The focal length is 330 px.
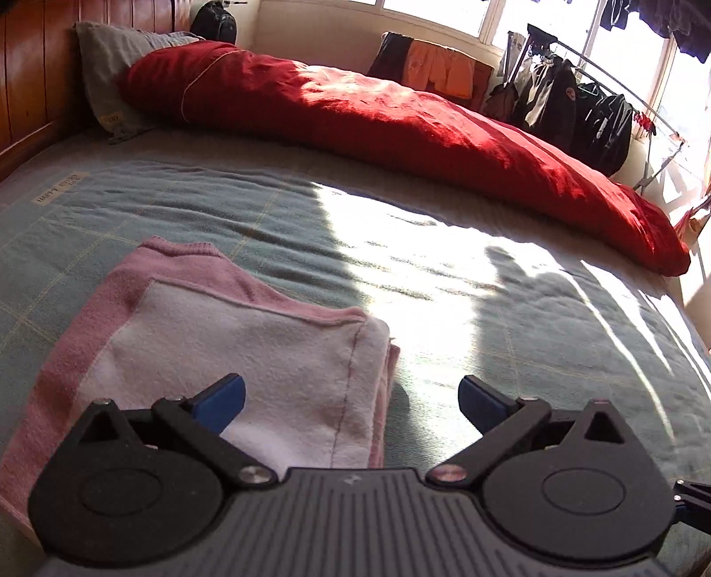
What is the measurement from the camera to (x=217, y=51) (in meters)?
0.621

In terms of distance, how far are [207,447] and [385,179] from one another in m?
0.590

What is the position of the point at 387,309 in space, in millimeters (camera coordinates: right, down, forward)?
(35, 10, 327)

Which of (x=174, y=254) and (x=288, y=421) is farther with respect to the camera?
(x=174, y=254)

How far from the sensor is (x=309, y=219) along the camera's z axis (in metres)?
0.419

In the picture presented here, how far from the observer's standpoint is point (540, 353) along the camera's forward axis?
1.085 ft

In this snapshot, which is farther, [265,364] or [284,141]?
[284,141]

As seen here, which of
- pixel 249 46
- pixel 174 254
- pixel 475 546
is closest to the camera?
pixel 475 546

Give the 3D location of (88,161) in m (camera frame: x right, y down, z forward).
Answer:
(-0.501, -0.262, 0.439)

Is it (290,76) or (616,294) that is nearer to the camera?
(616,294)

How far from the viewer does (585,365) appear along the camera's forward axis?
1.091 ft

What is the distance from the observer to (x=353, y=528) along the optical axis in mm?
45

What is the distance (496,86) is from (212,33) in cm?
157.4

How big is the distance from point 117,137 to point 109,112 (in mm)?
87

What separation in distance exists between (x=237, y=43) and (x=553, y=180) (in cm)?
197.6

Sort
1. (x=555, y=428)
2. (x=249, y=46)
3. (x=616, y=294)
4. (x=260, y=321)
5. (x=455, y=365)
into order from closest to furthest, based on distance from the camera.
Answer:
(x=555, y=428) < (x=260, y=321) < (x=455, y=365) < (x=616, y=294) < (x=249, y=46)

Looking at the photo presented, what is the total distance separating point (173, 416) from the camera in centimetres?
7.5

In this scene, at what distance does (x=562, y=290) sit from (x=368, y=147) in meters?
0.439

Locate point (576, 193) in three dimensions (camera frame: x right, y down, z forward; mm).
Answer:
(536, -253, 629)

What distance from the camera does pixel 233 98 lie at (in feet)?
1.843

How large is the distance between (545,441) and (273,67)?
822 mm

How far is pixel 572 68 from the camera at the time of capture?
107.2 centimetres

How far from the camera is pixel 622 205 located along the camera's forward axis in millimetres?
710
